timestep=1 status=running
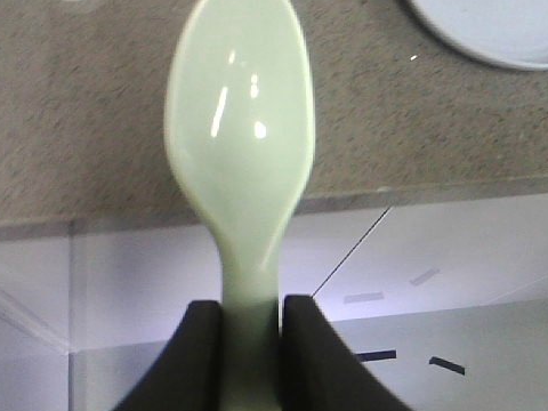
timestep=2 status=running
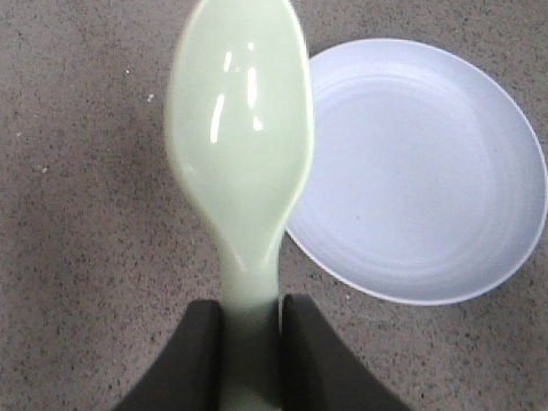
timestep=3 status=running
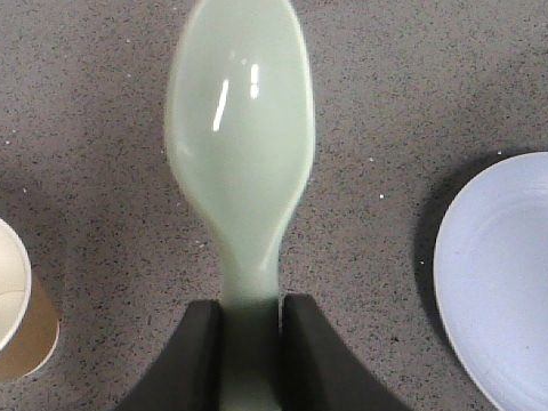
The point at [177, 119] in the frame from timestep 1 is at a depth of 12.9 cm.
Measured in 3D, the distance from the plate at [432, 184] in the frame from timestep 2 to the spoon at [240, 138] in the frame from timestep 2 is 34.4 cm.
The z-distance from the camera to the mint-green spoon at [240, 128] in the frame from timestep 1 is 13.1 cm.
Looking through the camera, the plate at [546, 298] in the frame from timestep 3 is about 42.1 cm away.
